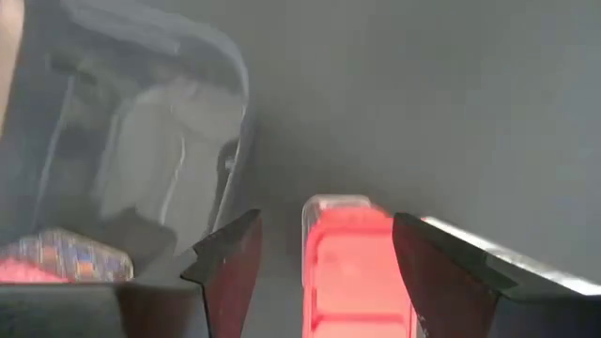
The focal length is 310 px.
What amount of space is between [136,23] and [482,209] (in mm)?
258

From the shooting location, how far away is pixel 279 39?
19.8 centimetres

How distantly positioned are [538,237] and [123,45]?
30.5 cm

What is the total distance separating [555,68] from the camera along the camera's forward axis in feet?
0.66

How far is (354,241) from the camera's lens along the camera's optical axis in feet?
0.40

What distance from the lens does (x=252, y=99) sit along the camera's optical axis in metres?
0.20

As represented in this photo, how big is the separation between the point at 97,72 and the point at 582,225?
340 millimetres

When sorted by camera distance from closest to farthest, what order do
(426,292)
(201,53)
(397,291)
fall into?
(426,292) → (397,291) → (201,53)

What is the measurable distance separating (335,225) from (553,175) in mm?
177

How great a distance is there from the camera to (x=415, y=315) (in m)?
0.12

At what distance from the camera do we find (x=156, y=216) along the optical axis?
0.20 m

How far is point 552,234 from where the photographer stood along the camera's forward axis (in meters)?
0.20

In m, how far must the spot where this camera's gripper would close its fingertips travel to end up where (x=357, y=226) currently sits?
0.02

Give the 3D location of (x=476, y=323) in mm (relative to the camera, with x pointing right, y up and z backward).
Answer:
(36, -32, -62)

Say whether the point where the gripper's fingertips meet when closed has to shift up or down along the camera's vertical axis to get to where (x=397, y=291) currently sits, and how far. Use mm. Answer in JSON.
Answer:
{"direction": "down", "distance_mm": 31}

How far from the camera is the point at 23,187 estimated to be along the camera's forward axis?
0.656ft

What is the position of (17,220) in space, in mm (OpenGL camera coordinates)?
(-188, -33, -200)

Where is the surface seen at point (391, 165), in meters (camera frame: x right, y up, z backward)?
(0.060, 0.003, -0.202)

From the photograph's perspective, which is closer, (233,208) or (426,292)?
(426,292)

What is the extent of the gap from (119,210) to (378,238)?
17.0 cm

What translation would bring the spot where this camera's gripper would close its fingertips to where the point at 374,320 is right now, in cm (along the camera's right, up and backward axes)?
(1.9, -4.3, -1.4)

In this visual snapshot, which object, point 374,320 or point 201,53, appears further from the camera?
point 201,53

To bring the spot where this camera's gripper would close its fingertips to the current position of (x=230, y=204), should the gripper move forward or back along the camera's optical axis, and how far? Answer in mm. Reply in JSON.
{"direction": "forward", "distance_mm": 92}

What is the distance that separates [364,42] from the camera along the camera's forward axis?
199 mm

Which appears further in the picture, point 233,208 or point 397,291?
point 233,208

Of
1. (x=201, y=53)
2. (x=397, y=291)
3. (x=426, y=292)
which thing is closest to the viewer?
(x=426, y=292)
